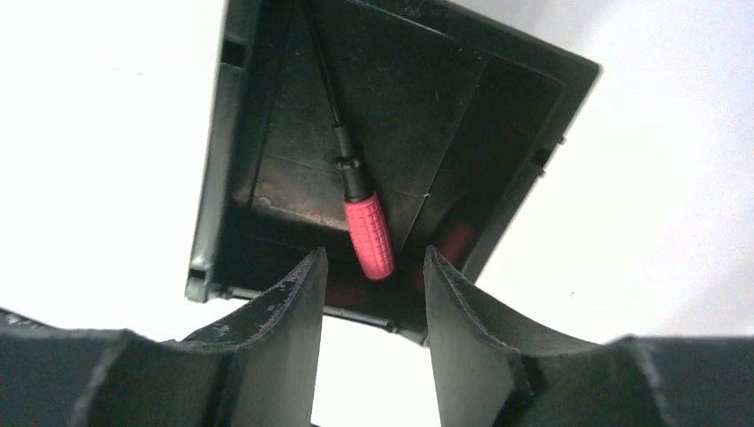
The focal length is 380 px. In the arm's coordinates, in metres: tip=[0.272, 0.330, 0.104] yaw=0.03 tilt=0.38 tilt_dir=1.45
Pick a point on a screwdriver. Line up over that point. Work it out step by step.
Screwdriver: at (364, 217)
Where the gripper would land: (369, 181)
Gap right in the image ~ -0.003 m
Gap up in the image ~ -0.016 m
Image right, in the arm's axes = (cos(yaw), sin(yaw)) = (cos(0.03), sin(0.03)) = (1.000, 0.030)
Image up, in the arm's axes = (-sin(yaw), cos(yaw)) = (-0.030, 1.000)
Move = gap right * image right + gap up * image up = -0.003 * (1.000, 0.030) + (-0.016) * (-0.030, 1.000) = (-0.003, -0.016) m
New position = tip + move = (0.272, 0.330) + (-0.003, -0.016) = (0.269, 0.314) m
Distance to move = sqrt((-0.003)**2 + (-0.016)**2) = 0.016 m
Lined up before the move (within 0.02 m)? 0.016 < 0.02, so yes
